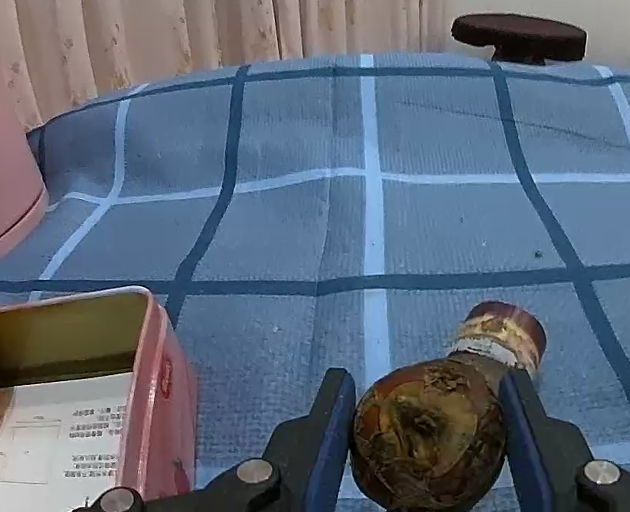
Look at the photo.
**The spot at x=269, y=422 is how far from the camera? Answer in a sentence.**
The camera depth at the spot at x=269, y=422 is 173 mm.

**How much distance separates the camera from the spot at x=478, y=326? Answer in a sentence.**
As far as I can tell, the spot at x=478, y=326 is 158 mm from the camera.

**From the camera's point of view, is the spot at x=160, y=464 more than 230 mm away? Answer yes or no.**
No.

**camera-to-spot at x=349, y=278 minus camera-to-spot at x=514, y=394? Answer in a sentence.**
From the camera, the spot at x=349, y=278 is more distant than the spot at x=514, y=394 by 136 mm.

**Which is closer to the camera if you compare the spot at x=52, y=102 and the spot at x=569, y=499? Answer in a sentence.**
In the depth comparison of the spot at x=52, y=102 and the spot at x=569, y=499, the closer one is the spot at x=569, y=499.

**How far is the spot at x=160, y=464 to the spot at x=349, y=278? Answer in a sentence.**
The segment joining the spot at x=160, y=464 and the spot at x=349, y=278 has a length of 133 mm.

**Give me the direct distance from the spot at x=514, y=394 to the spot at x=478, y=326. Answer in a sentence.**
The distance from the spot at x=514, y=394 to the spot at x=478, y=326 is 64 mm.

